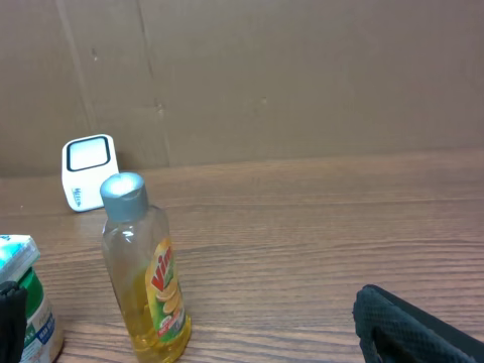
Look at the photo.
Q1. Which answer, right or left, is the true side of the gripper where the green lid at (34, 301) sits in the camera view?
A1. left

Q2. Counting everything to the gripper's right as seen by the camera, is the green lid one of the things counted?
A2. no

